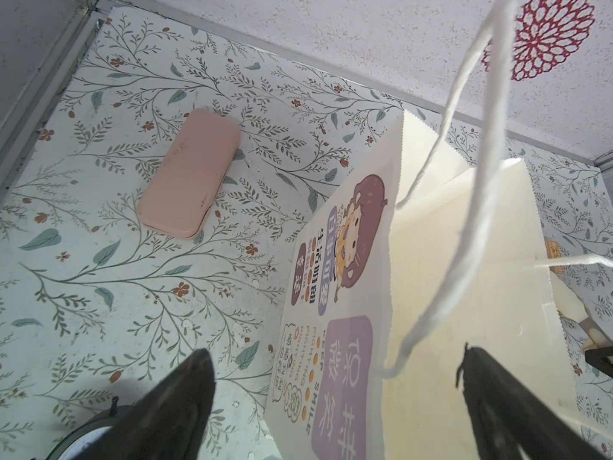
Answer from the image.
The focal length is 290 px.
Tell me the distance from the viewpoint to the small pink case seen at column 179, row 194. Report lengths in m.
Looks like 0.35 metres.
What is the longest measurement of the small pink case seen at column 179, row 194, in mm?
close to 162 millimetres
